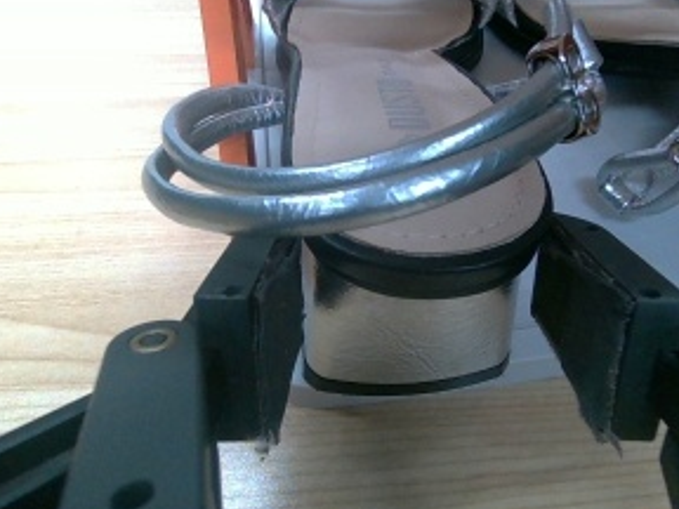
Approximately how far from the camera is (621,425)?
3.10 inches

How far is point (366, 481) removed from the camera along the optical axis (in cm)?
12.2

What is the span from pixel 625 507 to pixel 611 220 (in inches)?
3.58

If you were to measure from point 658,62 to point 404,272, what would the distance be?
6.25 inches

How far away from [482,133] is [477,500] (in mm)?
88

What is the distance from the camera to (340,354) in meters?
0.101

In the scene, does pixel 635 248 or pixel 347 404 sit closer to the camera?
pixel 347 404

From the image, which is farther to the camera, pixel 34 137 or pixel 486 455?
pixel 34 137

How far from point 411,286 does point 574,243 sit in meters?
0.032

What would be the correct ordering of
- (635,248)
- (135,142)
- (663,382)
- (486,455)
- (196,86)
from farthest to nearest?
(196,86) → (135,142) → (635,248) → (486,455) → (663,382)

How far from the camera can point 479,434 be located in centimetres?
12.9

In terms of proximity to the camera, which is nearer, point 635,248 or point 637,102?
point 635,248

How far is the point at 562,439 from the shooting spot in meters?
0.127

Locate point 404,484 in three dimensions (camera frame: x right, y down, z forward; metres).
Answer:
(0.016, 0.056, 0.122)

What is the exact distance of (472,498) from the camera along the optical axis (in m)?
0.119

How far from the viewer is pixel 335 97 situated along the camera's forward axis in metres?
0.129

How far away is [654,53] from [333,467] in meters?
0.181

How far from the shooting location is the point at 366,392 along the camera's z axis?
104 mm

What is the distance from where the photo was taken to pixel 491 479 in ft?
0.399

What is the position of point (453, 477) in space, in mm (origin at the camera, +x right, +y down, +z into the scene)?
(28, 55, 122)

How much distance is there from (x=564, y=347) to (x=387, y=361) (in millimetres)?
34

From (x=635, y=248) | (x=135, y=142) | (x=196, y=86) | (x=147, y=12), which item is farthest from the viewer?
(x=147, y=12)

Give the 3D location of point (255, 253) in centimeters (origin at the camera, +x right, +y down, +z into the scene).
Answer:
(-1.4, 0.0, 9.1)
